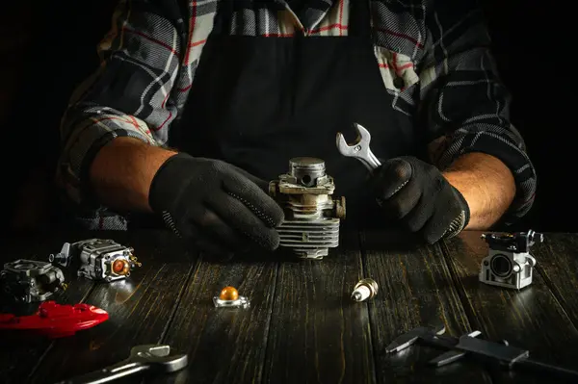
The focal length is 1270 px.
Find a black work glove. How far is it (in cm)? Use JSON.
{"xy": [215, 205], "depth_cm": 153.5}
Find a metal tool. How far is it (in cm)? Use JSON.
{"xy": [358, 148], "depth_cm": 154.4}
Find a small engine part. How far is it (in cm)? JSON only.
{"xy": [308, 208], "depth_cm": 152.0}
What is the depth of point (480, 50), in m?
1.941
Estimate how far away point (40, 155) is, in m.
2.169
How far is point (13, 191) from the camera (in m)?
2.169
